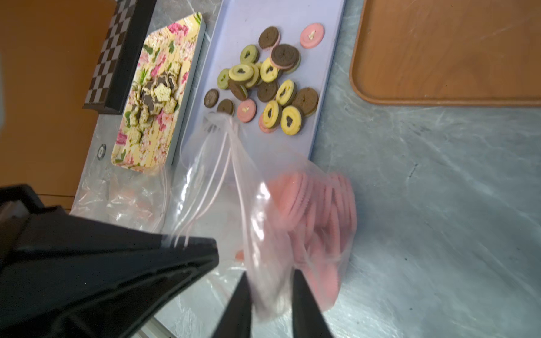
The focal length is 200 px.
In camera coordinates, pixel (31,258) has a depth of 8.1cm.
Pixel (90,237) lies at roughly 9.5cm from the camera.
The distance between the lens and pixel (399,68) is 19.3cm.
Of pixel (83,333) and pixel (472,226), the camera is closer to pixel (83,333).
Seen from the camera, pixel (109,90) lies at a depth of 49.2cm.
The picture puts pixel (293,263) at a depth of 11.2cm.
